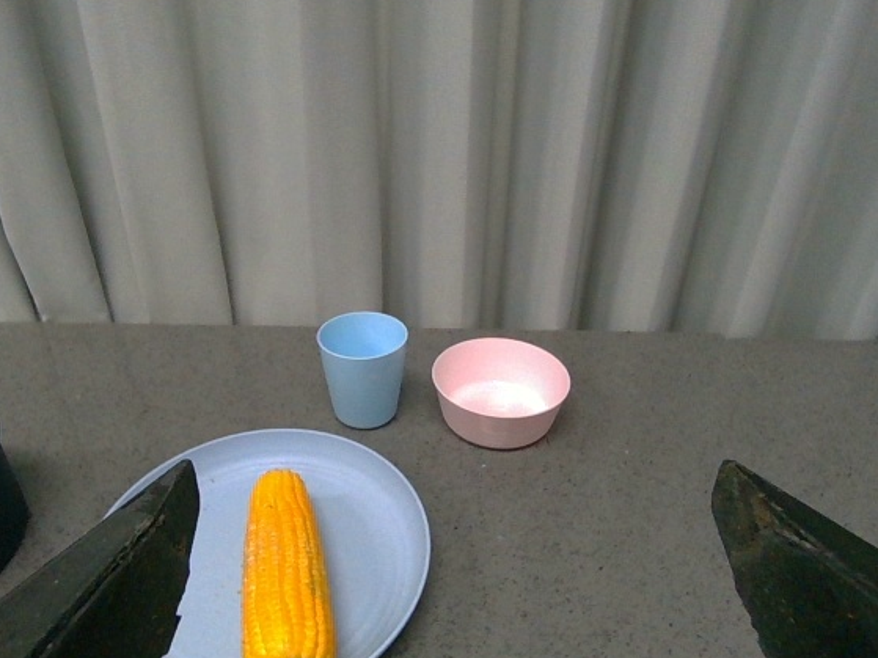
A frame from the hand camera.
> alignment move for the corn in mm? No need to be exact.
67 millimetres left, 232 millimetres down
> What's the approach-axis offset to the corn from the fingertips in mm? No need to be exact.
Approximately 163 millimetres
